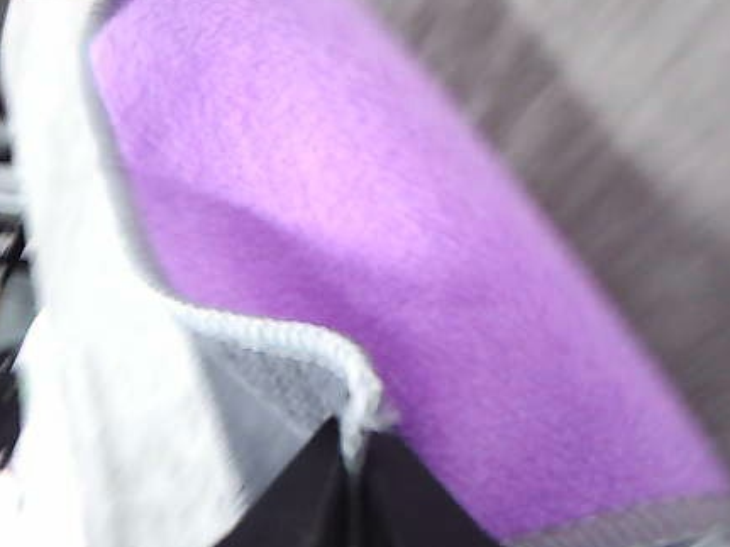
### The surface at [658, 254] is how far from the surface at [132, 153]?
11.9 cm.

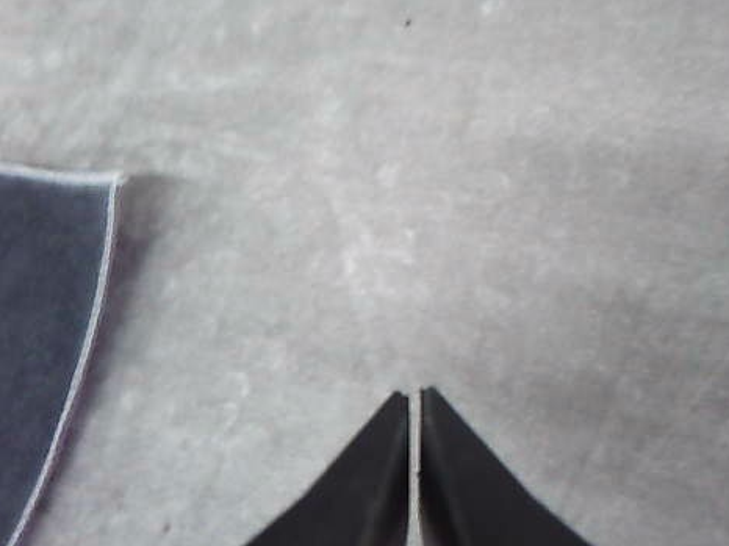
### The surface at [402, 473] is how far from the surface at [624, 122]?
21.7 cm.

